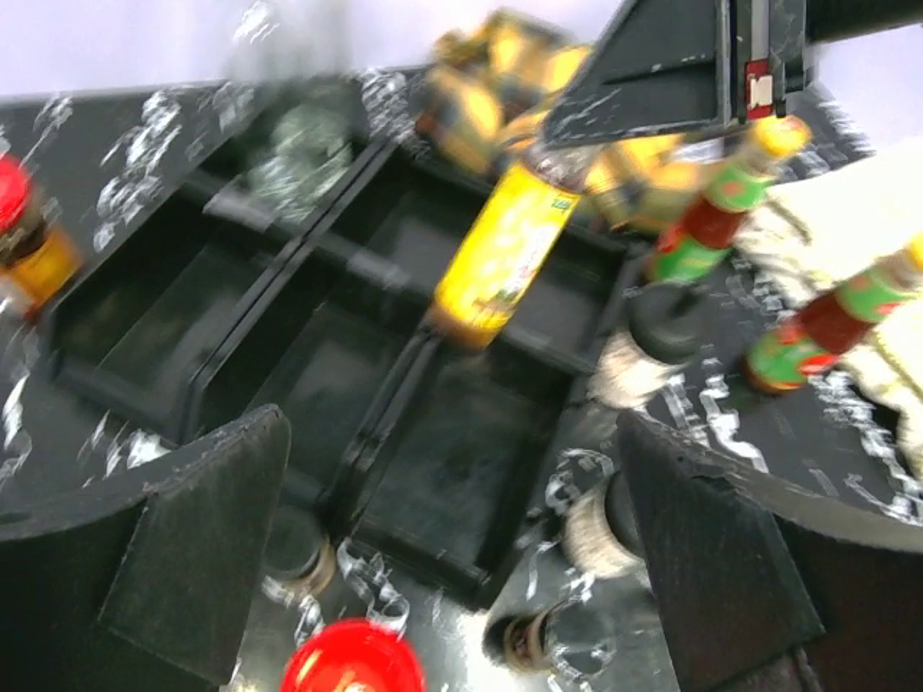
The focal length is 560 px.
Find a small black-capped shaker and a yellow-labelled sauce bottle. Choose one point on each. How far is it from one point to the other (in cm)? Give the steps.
Small black-capped shaker: pixel (661, 332), depth ≈ 40.1 cm
Yellow-labelled sauce bottle: pixel (521, 222), depth ≈ 26.9 cm
Offset across the image ≈ 12.3 cm
Depth offset = 40.1 − 26.9 = 13.2 cm
Total distance = √(offset across the image² + depth offset²) = √(12.3² + 13.2²) = 18.0 cm
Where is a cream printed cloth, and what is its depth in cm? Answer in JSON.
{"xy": [818, 229], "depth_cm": 58.7}
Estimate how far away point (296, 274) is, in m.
0.421
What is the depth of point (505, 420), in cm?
46.8
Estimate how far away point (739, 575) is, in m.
0.087
